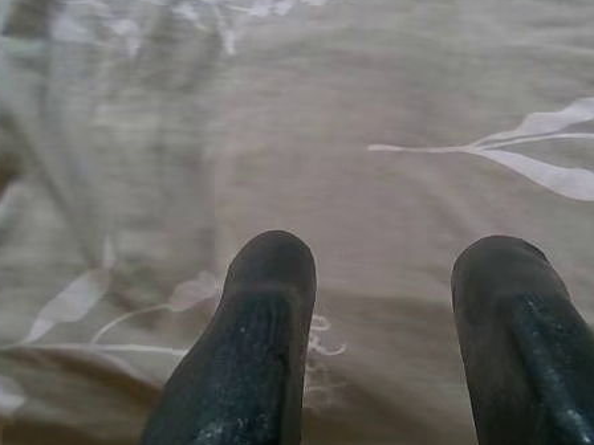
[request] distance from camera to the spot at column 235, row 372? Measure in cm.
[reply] 6.1
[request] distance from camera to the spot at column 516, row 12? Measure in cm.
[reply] 27.8
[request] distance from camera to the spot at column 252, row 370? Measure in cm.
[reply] 6.1
